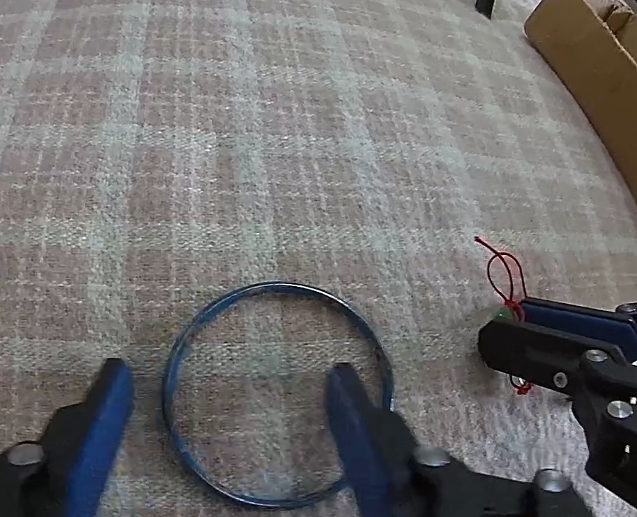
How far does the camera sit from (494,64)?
0.796ft

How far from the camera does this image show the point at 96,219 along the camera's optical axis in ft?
0.414

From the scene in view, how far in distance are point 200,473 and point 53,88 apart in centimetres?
15.1

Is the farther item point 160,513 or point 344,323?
point 344,323

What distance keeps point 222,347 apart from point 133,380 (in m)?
0.028

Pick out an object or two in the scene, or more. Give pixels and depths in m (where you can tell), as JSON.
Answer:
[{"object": "thin blue bangle", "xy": [276, 392]}, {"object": "pink plaid blanket", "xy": [151, 131], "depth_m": 0.145}]

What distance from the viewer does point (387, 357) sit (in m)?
0.140

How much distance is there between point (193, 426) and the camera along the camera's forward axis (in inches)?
4.47

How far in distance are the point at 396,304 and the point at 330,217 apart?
0.124 feet

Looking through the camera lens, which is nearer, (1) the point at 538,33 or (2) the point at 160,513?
(2) the point at 160,513

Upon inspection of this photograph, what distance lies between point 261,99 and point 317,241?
0.065 meters

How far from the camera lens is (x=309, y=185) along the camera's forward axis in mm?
157

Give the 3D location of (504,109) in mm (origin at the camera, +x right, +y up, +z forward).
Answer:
(109, 82, 223)

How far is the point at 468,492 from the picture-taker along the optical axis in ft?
0.233

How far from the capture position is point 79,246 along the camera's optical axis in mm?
121

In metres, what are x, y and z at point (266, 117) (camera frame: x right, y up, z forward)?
(-0.019, 0.055, 0.164)

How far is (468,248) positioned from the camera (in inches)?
6.66

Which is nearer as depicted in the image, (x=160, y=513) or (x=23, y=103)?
(x=160, y=513)
